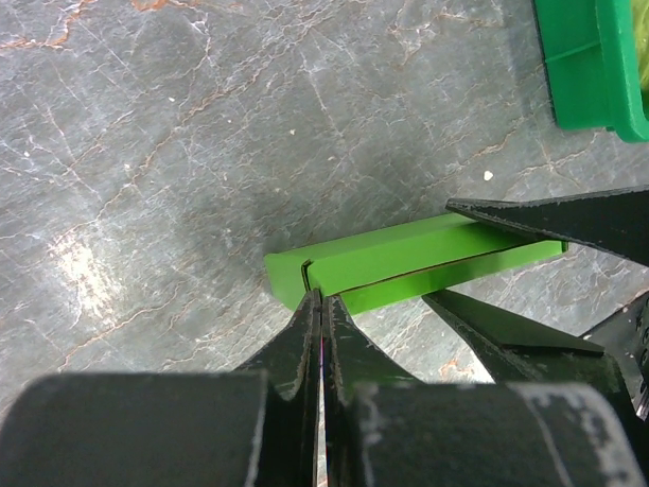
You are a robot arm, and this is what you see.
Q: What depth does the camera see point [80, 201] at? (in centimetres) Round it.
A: 20 cm
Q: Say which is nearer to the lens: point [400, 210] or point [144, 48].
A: point [144, 48]
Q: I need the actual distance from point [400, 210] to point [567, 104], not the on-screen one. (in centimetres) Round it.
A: 14 cm
